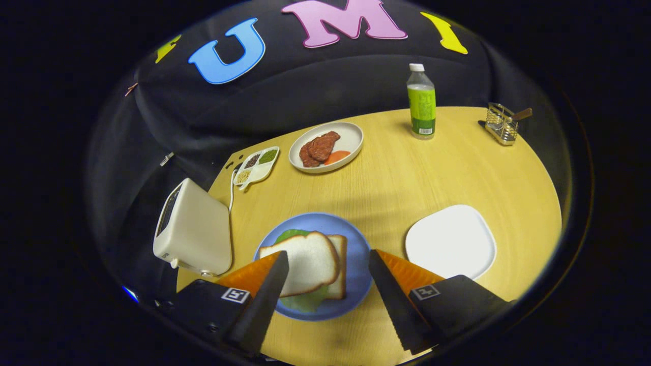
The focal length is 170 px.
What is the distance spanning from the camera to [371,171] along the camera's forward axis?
12.59 inches

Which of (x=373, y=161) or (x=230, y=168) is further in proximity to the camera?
(x=230, y=168)

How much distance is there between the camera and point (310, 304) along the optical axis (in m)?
0.173

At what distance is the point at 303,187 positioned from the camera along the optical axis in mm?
349

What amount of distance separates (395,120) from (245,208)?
49.0 cm

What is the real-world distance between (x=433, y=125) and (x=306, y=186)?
32.1 centimetres

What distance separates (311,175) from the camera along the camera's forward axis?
367 mm

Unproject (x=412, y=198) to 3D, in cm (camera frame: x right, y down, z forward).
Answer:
(13.5, 1.6, 25.1)

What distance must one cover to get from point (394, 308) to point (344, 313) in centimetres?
12.4

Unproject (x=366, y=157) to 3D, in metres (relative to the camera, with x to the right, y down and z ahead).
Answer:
(0.079, -0.080, 0.350)

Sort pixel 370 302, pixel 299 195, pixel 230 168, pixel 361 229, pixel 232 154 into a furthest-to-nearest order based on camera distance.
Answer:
pixel 232 154 > pixel 230 168 > pixel 299 195 > pixel 361 229 > pixel 370 302

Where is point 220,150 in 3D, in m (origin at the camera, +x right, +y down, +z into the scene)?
(-0.533, -0.219, 0.667)

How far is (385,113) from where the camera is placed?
1.531ft

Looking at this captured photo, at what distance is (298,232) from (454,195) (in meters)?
0.268

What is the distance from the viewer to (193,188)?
0.262 m

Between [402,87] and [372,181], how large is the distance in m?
0.433

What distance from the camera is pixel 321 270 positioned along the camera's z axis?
19.0cm

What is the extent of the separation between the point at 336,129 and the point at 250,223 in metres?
0.359

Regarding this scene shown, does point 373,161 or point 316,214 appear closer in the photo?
point 316,214

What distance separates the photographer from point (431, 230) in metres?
0.202

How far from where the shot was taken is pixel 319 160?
373 millimetres

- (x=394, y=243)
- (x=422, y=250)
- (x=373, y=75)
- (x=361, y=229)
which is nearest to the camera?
(x=422, y=250)

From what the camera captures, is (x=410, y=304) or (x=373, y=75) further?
(x=373, y=75)
